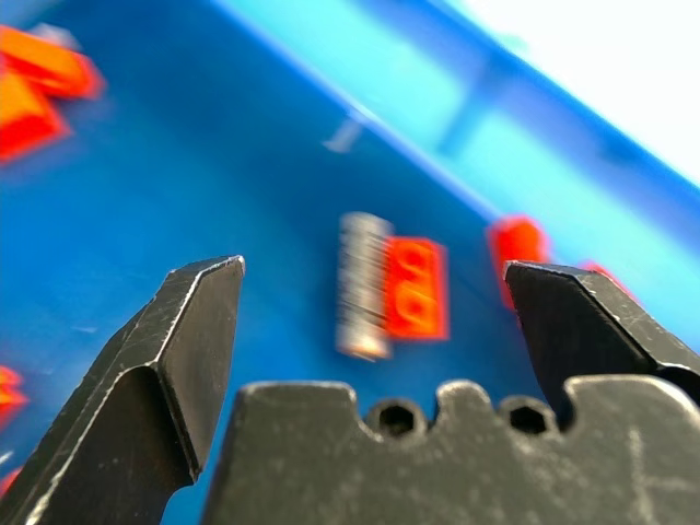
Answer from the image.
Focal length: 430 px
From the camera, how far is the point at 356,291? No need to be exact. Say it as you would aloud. Fourteen centimetres
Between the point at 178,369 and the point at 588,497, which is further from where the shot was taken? The point at 178,369
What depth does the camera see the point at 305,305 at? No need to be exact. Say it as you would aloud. Fifteen centimetres
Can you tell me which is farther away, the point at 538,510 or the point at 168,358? The point at 168,358
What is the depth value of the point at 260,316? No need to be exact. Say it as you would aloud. Fifteen centimetres
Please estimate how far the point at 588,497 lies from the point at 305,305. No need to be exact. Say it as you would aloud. Twelve centimetres
